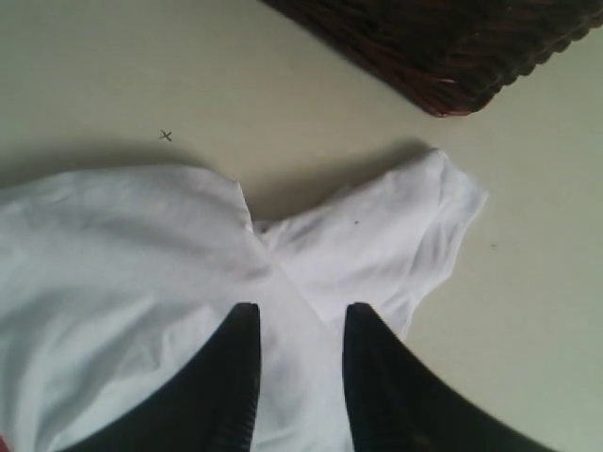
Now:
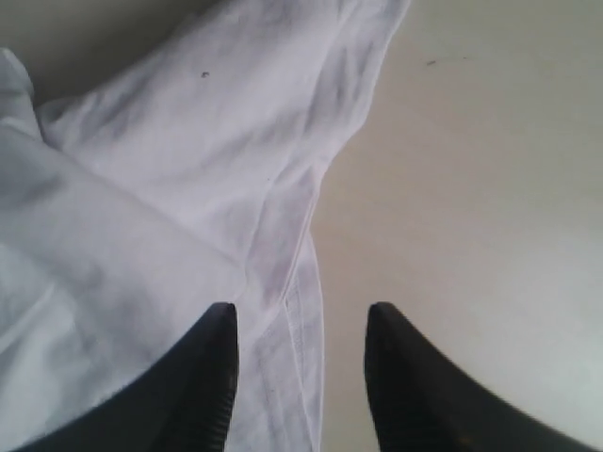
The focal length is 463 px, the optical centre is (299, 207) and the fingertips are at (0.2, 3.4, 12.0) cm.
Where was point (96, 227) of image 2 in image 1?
[279, 306]
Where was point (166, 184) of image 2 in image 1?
[318, 288]
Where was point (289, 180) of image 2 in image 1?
[392, 306]
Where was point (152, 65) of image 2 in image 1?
[326, 210]
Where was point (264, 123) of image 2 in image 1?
[385, 261]
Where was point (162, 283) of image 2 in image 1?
[307, 359]
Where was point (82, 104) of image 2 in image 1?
[280, 226]
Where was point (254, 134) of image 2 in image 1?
[378, 267]
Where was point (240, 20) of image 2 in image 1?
[380, 194]
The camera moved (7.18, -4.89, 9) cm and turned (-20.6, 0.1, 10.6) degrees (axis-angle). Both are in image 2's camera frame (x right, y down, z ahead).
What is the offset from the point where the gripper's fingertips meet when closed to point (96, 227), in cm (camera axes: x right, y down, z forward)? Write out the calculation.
Match in image 1: (279, 306)
Lens distortion: small
Corrected for the turn = (279, 306) rotated by (20.6, -0.1, -10.6) degrees = (281, 141)
Disparity in x = 281 - 96 = 185 px
Pixels from centre = 281 - 299 = -18 px
Depth = (focal length * move right - pixels from centre * move ahead) / disparity = (463 * 7.18 - (-18) * 9) / 185 = (3324.34 - (-162)) / 185 = 3486.34 / 185 = 18.8 cm
Right of the camera = (x - centre x) * depth / focal length = (96 - 299) * 18.8 / 463 = -8.2 cm
Down from the camera = (y - centre y) * depth / focal length = (227 - 207) * 18.8 / 463 = 0.8 cm
Offset = (right, down, depth) - fingertips = (-8.2, 0.8, 18.8) - (0.2, 3.4, 12.0) = (-8.4, -2.6, 6.8) cm
Between the fingers? no
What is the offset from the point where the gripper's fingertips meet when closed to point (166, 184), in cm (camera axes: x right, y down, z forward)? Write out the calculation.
Match in image 1: (318, 288)
Lens distortion: small
Corrected for the turn = (318, 288) rotated by (20.6, -0.1, -10.6) degrees = (316, 116)
Disparity in x = 316 - 166 = 150 px
Pixels from centre = 316 - 299 = 17 px
Depth = (focal length * move right - pixels from centre * move ahead) / disparity = (463 * 7.18 - 17 * 9) / 150 = (3324.34 - 153) / 150 = 3171.34 / 150 = 21.1 cm
Right of the camera = (x - centre x) * depth / focal length = (166 - 299) * 21.1 / 463 = -6.1 cm
Down from the camera = (y - centre y) * depth / focal length = (184 - 207) * 21.1 / 463 = -1.0 cm
Offset = (right, down, depth) - fingertips = (-6.1, -1.0, 21.1) - (0.2, 3.4, 12.0) = (-6.3, -4.4, 9.1) cm
Between the fingers? no
